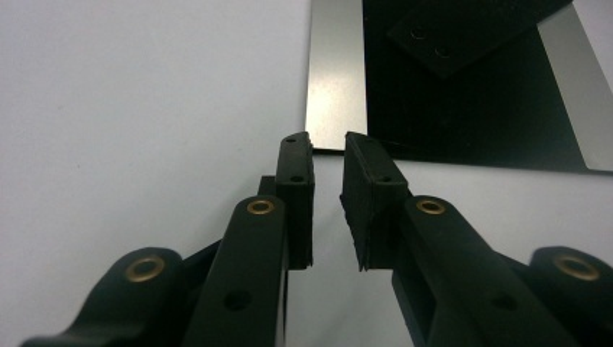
- farther of the surface at (x=90, y=109) and the surface at (x=542, y=83): the surface at (x=542, y=83)
- depth reading for the surface at (x=155, y=166): 137 millimeters
- viewer distance to the surface at (x=207, y=193): 133 millimeters
- depth reading for the surface at (x=0, y=169): 132 millimeters
- the surface at (x=482, y=193) observed depth: 141 millimeters
